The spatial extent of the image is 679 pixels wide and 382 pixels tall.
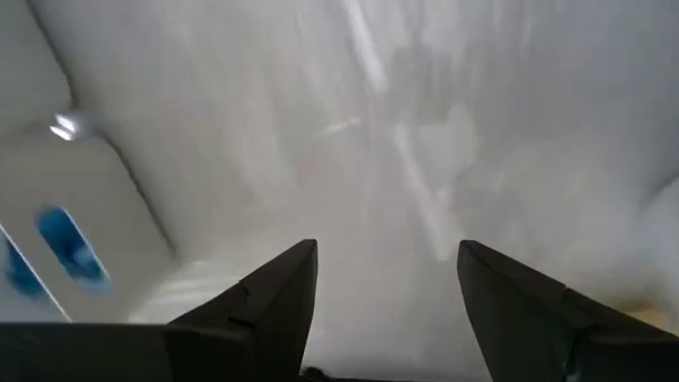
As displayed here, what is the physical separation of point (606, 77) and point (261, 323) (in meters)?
0.151

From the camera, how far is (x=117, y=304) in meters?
0.221

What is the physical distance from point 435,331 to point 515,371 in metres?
0.158

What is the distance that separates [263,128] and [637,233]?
7.37 inches

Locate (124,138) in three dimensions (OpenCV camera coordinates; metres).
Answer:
(-0.145, -0.036, 0.244)

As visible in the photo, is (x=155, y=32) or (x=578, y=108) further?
(x=155, y=32)

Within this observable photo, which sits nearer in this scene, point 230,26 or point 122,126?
point 230,26

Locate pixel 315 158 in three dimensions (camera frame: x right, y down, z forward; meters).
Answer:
(-0.013, -0.018, 0.197)

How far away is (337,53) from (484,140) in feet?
0.255

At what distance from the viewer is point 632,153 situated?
142 millimetres

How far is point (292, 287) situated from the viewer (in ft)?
0.264

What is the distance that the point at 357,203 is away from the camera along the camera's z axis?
200 millimetres

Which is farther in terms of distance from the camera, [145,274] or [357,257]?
[145,274]

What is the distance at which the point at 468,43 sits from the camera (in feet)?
0.480

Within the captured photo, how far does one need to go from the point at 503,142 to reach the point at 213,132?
0.158m

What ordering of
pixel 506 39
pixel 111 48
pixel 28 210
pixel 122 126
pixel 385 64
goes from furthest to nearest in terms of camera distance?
pixel 122 126
pixel 111 48
pixel 28 210
pixel 385 64
pixel 506 39

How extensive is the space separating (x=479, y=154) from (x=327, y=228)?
0.316ft

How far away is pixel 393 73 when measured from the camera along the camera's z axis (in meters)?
0.162

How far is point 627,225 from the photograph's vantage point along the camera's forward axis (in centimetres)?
15.4

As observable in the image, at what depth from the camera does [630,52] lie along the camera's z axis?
5.07 inches

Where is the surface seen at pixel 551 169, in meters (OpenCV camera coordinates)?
(0.093, -0.009, 0.156)

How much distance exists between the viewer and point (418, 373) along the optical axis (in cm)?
24.4

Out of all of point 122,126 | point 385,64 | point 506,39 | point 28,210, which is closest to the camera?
point 506,39
